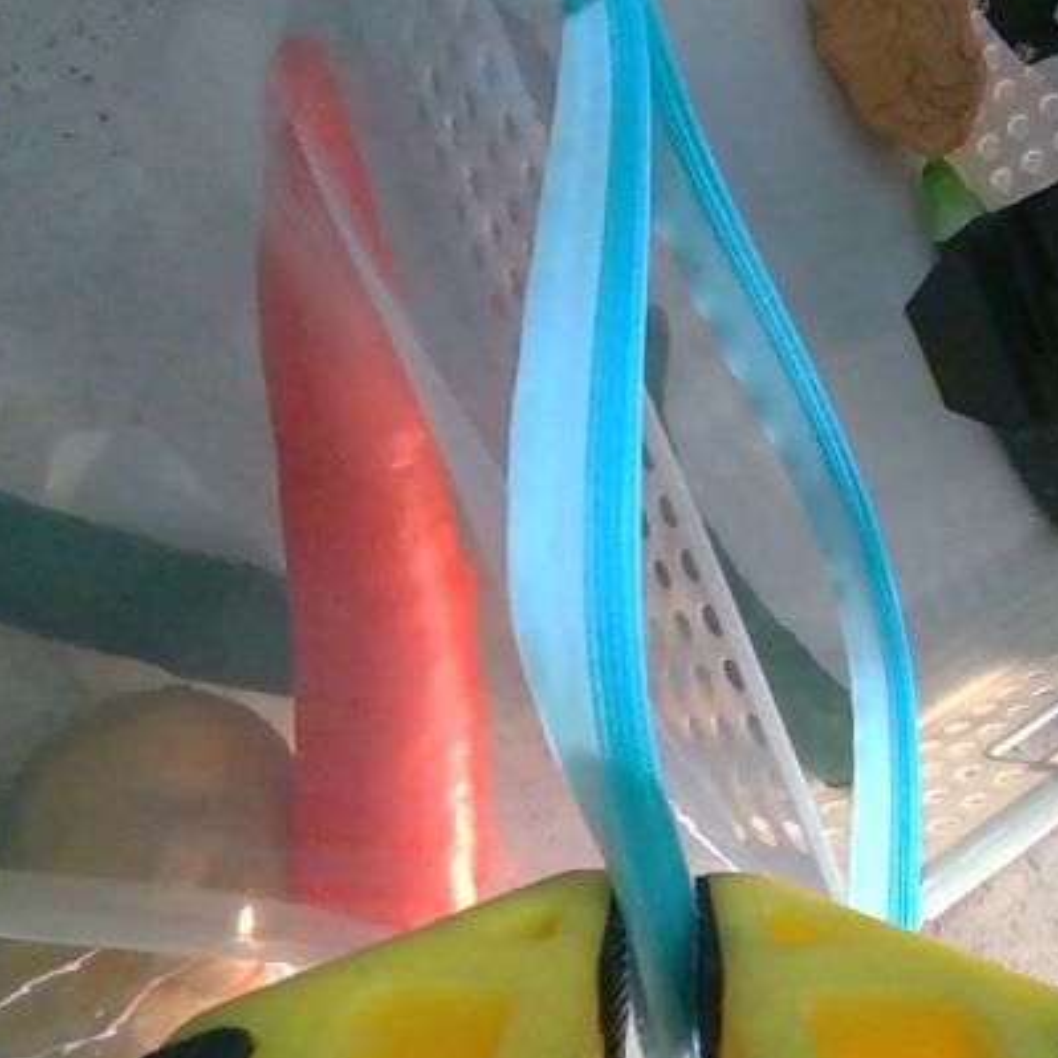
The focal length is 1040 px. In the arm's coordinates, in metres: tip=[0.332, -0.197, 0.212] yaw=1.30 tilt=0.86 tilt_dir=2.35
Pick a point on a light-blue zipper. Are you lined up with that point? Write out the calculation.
Light-blue zipper: at (595, 444)
Going straight down, the gripper lands at: (660, 926)
Gap right in the image ≈ -0.011 m
Gap up in the image ≈ 0.042 m
Image right, in the arm's axes = (cos(yaw), sin(yaw)) = (cos(1.30), sin(1.30)) = (0.267, 0.964)
Image up, in the arm's axes = (-sin(yaw), cos(yaw)) = (-0.964, 0.267)
Move = gap right * image right + gap up * image up = -0.011 * (0.267, 0.964) + 0.042 * (-0.964, 0.267) = (-0.043, 0.001) m
Goal = tip + move = (0.332, -0.197) + (-0.043, 0.001) = (0.289, -0.196) m
Distance to move = sqrt((-0.043)^2 + 0.001^2) = 0.043 m
Lined up (within 0.02 m)? 0.043 >= 0.02, so no
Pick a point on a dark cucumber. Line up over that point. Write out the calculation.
Dark cucumber: at (11, 563)
Going straight down, the gripper lands at: (660, 926)
Gap right in the image ≈ -0.066 m
Gap up in the image ≈ 0.066 m
Image right, in the arm's axes = (cos(yaw), sin(yaw)) = (cos(1.30), sin(1.30)) = (0.267, 0.964)
Image up, in the arm's axes = (-sin(yaw), cos(yaw)) = (-0.964, 0.267)
Move = gap right * image right + gap up * image up = -0.066 * (0.267, 0.964) + 0.066 * (-0.964, 0.267) = (-0.081, -0.046) m
Goal = tip + move = (0.332, -0.197) + (-0.081, -0.046) = (0.251, -0.243) m
Distance to move = sqrt((-0.081)^2 + (-0.046)^2) = 0.093 m
Lined up to begin with (within 0.02 m)? 0.093 >= 0.02, so no
